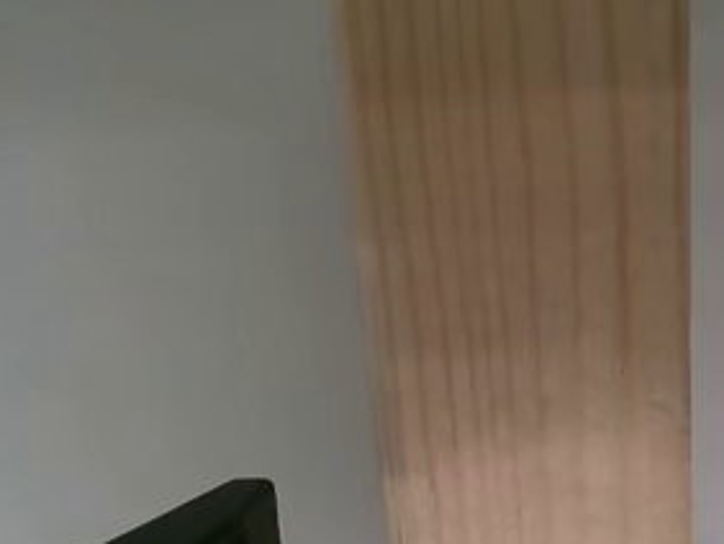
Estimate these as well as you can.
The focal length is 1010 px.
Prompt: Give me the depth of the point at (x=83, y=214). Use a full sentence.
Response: Relative to the camera, the point at (x=83, y=214) sits at a depth of 0.183 m.

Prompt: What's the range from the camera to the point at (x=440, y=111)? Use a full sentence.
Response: The distance between the lens and the point at (x=440, y=111) is 0.105 m.

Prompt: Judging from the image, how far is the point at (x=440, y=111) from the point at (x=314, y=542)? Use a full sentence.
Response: As the crow flies, the point at (x=440, y=111) to the point at (x=314, y=542) is 0.111 m.

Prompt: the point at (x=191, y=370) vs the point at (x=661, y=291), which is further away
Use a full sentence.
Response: From the camera's viewpoint, the farther of the point at (x=191, y=370) and the point at (x=661, y=291) is the point at (x=191, y=370).

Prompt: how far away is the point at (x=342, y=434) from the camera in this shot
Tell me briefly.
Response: The point at (x=342, y=434) sits 0.185 m from the camera.

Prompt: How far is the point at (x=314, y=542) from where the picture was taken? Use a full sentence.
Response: Relative to the camera, the point at (x=314, y=542) sits at a depth of 0.191 m.

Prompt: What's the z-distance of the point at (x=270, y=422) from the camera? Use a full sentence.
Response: Measured from the camera, the point at (x=270, y=422) is 0.187 m away.

